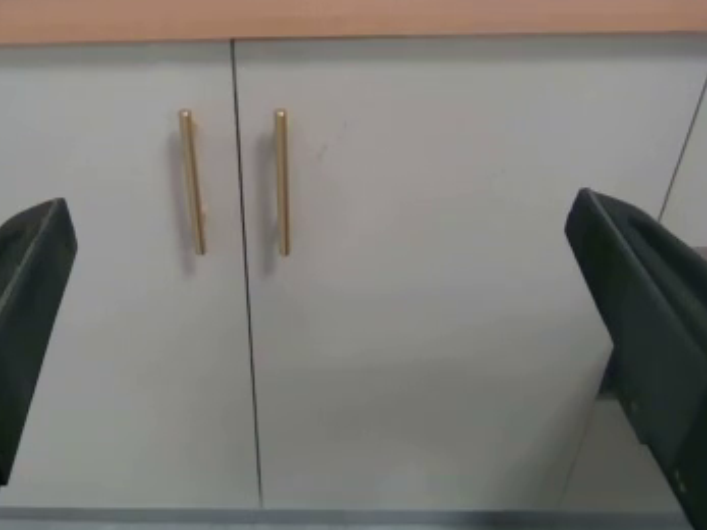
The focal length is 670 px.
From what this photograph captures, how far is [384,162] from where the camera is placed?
0.626 m

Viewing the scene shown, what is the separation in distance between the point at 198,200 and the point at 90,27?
7.02 inches

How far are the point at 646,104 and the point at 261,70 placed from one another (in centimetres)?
34.3

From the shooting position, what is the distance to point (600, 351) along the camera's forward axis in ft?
2.621

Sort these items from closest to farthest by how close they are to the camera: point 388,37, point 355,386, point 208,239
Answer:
point 388,37, point 208,239, point 355,386

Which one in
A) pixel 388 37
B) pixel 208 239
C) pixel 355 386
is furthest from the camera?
pixel 355 386

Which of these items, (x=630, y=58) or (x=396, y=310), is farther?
(x=396, y=310)

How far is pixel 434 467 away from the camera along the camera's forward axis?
0.920 meters

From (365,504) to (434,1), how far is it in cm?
69.0

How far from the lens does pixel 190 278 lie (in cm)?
68.8

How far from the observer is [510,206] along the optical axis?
2.200ft

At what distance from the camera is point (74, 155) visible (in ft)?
1.927

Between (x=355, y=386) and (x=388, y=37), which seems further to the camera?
(x=355, y=386)

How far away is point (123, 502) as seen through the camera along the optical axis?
3.016 ft

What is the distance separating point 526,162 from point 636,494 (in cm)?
60.2

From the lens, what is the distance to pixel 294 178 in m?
0.629

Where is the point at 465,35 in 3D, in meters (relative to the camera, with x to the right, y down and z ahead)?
(0.090, -0.189, 0.556)

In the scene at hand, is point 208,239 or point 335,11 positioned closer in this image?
point 335,11

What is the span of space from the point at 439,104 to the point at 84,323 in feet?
1.447

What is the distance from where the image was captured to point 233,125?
58.7 cm

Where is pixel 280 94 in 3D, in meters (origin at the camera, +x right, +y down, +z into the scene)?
(-0.066, -0.148, 0.573)

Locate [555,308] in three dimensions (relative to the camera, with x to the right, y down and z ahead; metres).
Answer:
(0.216, 0.048, 0.756)

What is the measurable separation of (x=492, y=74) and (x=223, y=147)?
245 millimetres
